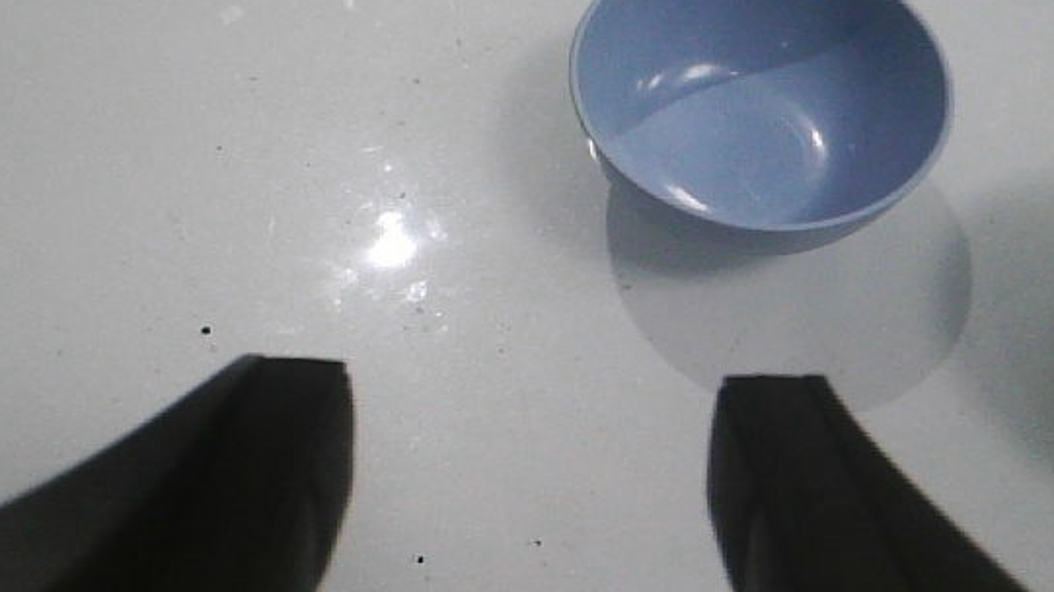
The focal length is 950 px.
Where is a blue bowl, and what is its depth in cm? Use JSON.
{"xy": [758, 84], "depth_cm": 39.7}
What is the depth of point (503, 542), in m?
0.309
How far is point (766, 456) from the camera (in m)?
0.096
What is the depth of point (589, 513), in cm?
31.4
